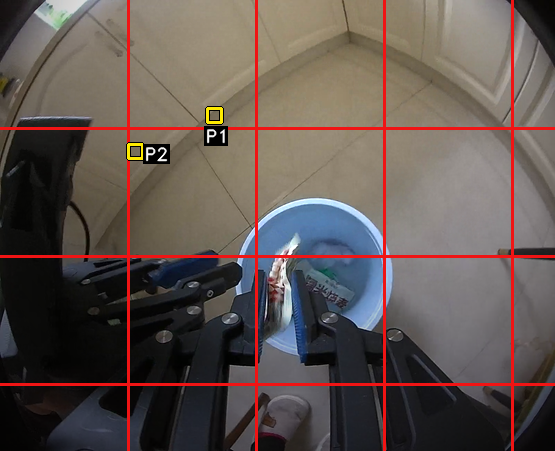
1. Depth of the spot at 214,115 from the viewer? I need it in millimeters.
726 mm
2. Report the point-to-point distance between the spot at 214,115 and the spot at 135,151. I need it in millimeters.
333 mm
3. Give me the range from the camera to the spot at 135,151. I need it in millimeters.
629 mm
